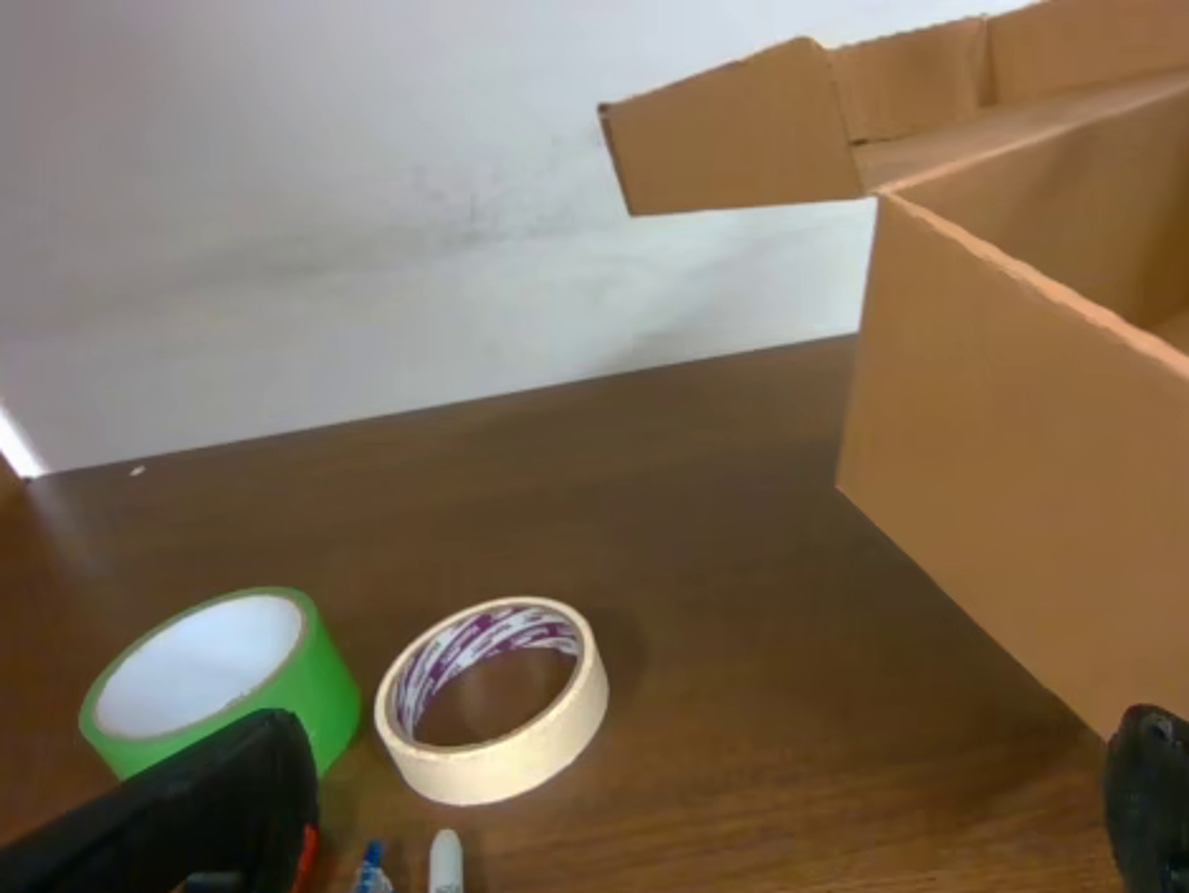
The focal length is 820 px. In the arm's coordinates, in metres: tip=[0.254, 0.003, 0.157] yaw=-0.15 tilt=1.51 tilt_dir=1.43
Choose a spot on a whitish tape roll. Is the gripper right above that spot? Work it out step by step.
Whitish tape roll: pixel (464, 775)
Going straight down, the gripper lands: below the image
Gap right in the image ≈ -0.119 m
Gap up in the image ≈ 0.136 m
Image right, in the arm's axes = (cos(yaw), sin(yaw)) = (cos(-0.15), sin(-0.15)) = (0.989, -0.149)
Image up, in the arm's axes = (-sin(yaw), cos(yaw)) = (0.149, 0.989)
Move = gap right · image right + gap up · image up = -0.119 · (0.989, -0.149) + 0.136 · (0.149, 0.989) = (-0.097, 0.152) m
New position = tip + move = (0.254, 0.003) + (-0.097, 0.152) = (0.157, 0.155) m
Length of the move = √((-0.097)² + 0.152²) = 0.180 m
Lined up (within 0.02 m)? 0.180 ≥ 0.02, so no
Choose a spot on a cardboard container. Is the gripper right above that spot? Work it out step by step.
Cardboard container: pixel (1182, 446)
Going straight down, the gripper lands: below the image
Gap right in the image ≈ 0.084 m
Gap up in the image ≈ 0.061 m
Image right, in the arm's axes = (cos(yaw), sin(yaw)) = (cos(-0.15), sin(-0.15)) = (0.989, -0.149)
Image up, in the arm's axes = (-sin(yaw), cos(yaw)) = (0.149, 0.989)
Move = gap right · image right + gap up · image up = 0.084 · (0.989, -0.149) + 0.061 · (0.149, 0.989) = (0.092, 0.048) m
New position = tip + move = (0.254, 0.003) + (0.092, 0.048) = (0.346, 0.051) m
Length of the move = √(0.092² + 0.048²) = 0.104 m
Lined up (within 0.02 m)? 0.104 ≥ 0.02, so no
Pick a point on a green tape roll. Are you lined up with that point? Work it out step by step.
Green tape roll: pixel (239, 658)
Going straight down, the gripper lands: below the image
Gap right in the image ≈ -0.238 m
Gap up in the image ≈ 0.204 m
Image right, in the arm's axes = (cos(yaw), sin(yaw)) = (cos(-0.15), sin(-0.15)) = (0.989, -0.149)
Image up, in the arm's axes = (-sin(yaw), cos(yaw)) = (0.149, 0.989)
Move = gap right · image right + gap up · image up = -0.238 · (0.989, -0.149) + 0.204 · (0.149, 0.989) = (-0.205, 0.237) m
New position = tip + move = (0.254, 0.003) + (-0.205, 0.237) = (0.049, 0.240) m
Length of the move = √((-0.205)² + 0.237²) = 0.313 m
Lined up (within 0.02 m)? 0.313 ≥ 0.02, so no
